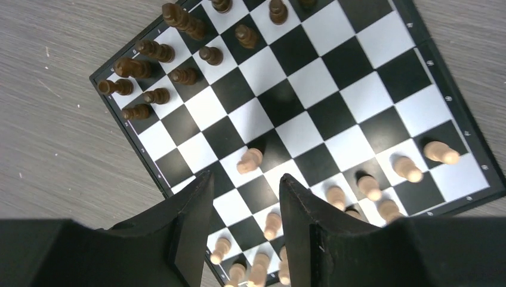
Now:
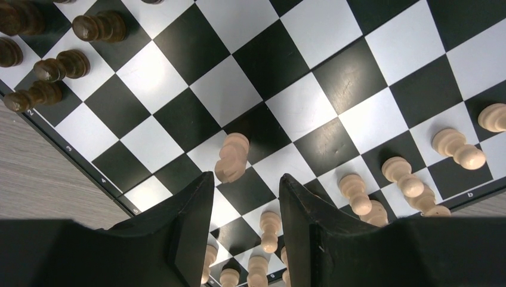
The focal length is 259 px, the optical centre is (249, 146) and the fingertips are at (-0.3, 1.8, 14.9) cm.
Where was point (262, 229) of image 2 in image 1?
[267, 228]
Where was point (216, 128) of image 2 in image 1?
[242, 144]
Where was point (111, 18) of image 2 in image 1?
[190, 72]
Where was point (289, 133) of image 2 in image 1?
[290, 152]
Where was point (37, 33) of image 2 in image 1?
[145, 77]
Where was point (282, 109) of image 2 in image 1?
[286, 134]
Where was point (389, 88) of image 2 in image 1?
[358, 125]
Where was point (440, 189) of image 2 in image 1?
[404, 206]
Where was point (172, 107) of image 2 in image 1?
[214, 127]
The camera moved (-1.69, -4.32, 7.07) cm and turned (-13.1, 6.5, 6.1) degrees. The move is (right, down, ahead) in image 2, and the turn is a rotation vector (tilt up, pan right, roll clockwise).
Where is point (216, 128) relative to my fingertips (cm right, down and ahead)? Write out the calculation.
Match in image 1: (242, 144)
Lens distortion: small
Without the rotation = (242, 144) rotated by (13.1, -6.5, -6.1) degrees = (208, 86)
Shift in y = 86 - 128 = -42 px
Pixels from centre = 86 - 146 = -60 px
Depth = (focal length * move down - pixels from centre * move ahead) / shift = (259 * (-4.32) - (-60) * 7.07) / (-42) = (-1118.88 - (-424.2)) / (-42) = -694.68 / (-42) = 16.5 cm
Right of the camera = (x - centre x) * depth / focal length = (216 - 249) * 16.5 / 259 = -2.1 cm
Down from the camera = (y - centre y) * depth / focal length = (128 - 146) * 16.5 / 259 = -1.1 cm
Offset = (right, down, depth) - fingertips = (-2.1, -1.1, 16.5) - (-0.3, 1.8, 14.9) = (-1.8, -2.9, 1.6) cm
Between the fingers? no
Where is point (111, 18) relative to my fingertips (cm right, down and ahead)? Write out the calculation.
Match in image 1: (190, 72)
Lens distortion: small
Without the rotation = (190, 72) rotated by (13.1, -6.5, -6.1) degrees = (138, 8)
Shift in x = 138 - 111 = 27 px
Pixels from centre = 138 - 249 = -111 px
Depth = (focal length * move right - pixels from centre * move ahead) / shift = (259 * (-1.69) - (-111) * 7.07) / 27 = (-437.71 - (-784.77)) / 27 = 347.06 / 27 = 12.9 cm
Right of the camera = (x - centre x) * depth / focal length = (111 - 249) * 12.9 / 259 = -6.9 cm
Down from the camera = (y - centre y) * depth / focal length = (18 - 146) * 12.9 / 259 = -6.4 cm
Offset = (right, down, depth) - fingertips = (-6.9, -6.4, 12.9) - (-0.3, 1.8, 14.9) = (-6.6, -8.2, -2.0) cm
Between the fingers? no
